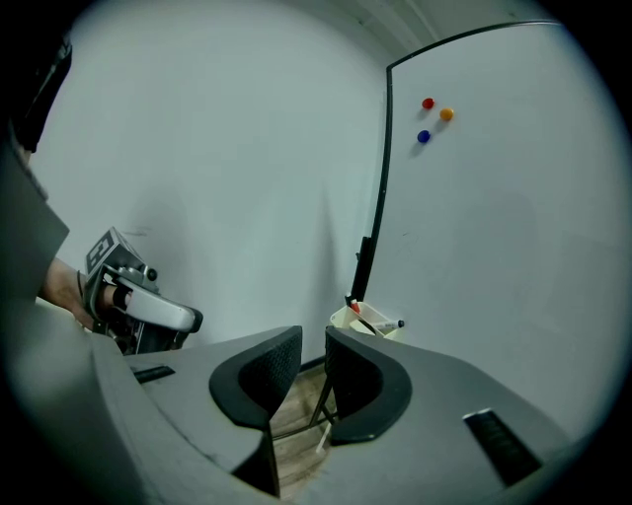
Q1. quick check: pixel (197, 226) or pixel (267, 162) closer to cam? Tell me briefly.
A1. I'd say pixel (197, 226).

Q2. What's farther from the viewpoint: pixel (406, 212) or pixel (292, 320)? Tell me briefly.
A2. Pixel (292, 320) sits farther back.

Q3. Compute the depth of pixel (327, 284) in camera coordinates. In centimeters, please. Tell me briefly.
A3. It's 94.1cm away.

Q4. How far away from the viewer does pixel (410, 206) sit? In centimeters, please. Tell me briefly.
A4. It's about 26.6cm away.

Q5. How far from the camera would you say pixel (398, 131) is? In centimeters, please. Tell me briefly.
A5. Looks like 27.5cm.

